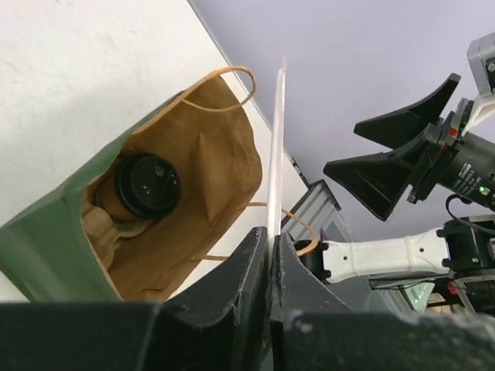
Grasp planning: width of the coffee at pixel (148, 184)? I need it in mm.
100 millimetres
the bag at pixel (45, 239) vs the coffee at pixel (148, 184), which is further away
the coffee
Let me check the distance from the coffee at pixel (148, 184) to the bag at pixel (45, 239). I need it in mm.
163 millimetres
